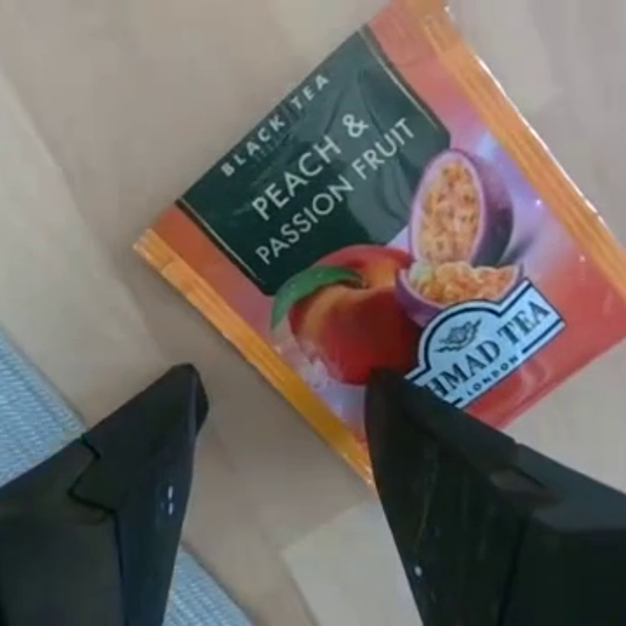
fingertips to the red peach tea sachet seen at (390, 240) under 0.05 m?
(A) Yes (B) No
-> (A) Yes
